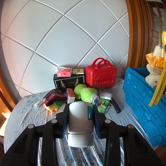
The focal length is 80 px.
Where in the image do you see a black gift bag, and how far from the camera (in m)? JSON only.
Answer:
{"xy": [69, 81], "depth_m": 0.685}

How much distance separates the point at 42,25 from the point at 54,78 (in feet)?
1.68

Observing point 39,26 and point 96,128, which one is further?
point 39,26

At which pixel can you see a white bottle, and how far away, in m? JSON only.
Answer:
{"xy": [80, 122], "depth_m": 0.083}

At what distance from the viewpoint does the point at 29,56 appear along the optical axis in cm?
57.7

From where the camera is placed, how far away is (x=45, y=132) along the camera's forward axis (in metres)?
0.06

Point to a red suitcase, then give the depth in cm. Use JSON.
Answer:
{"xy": [100, 76], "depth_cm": 66.9}

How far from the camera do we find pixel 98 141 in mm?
364

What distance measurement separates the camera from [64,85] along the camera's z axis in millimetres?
692

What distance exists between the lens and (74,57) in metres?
0.73

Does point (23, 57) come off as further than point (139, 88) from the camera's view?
Yes

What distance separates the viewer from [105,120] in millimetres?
78

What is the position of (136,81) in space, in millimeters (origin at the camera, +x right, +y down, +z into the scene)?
(333, -11, 411)

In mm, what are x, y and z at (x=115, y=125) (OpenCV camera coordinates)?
(34, 44, 69)

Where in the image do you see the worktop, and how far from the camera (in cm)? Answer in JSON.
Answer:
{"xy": [29, 115], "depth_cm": 52.1}

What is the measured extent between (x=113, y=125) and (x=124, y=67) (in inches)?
44.44

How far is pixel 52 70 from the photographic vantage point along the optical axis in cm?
72.1

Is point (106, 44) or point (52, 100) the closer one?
point (52, 100)

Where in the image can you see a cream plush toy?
(154, 75)

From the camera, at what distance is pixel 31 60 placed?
599mm

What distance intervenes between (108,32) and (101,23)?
128 millimetres

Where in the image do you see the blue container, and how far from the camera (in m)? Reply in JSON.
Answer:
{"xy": [144, 97], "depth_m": 0.344}

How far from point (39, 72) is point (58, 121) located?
0.75m
